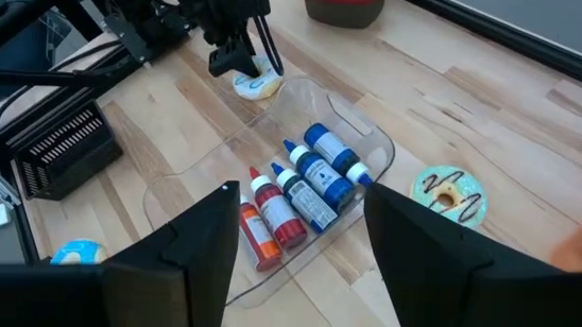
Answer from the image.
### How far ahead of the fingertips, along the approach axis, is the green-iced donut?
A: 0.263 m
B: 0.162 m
A

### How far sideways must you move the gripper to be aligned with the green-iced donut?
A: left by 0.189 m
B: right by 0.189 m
B

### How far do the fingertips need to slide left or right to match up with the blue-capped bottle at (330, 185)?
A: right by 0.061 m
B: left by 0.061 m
A

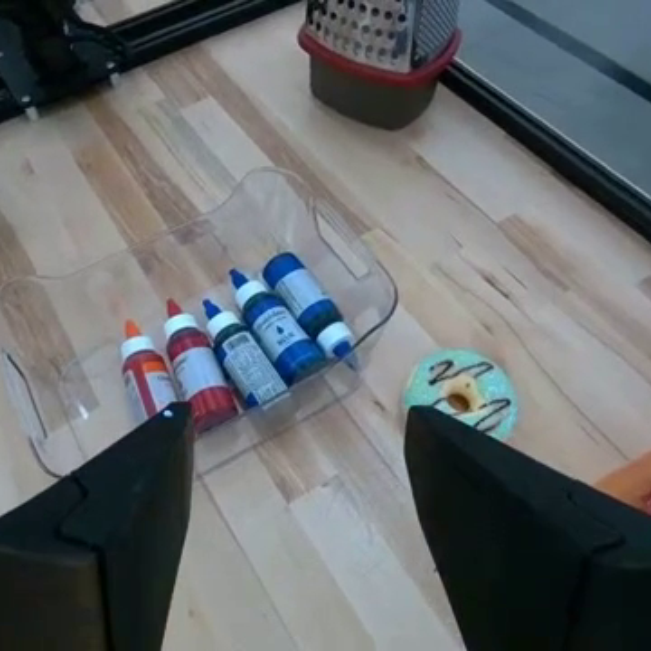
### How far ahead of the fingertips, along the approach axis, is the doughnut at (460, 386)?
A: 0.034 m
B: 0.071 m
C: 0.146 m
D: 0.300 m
D

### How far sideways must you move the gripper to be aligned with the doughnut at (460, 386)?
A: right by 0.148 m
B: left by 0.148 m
A

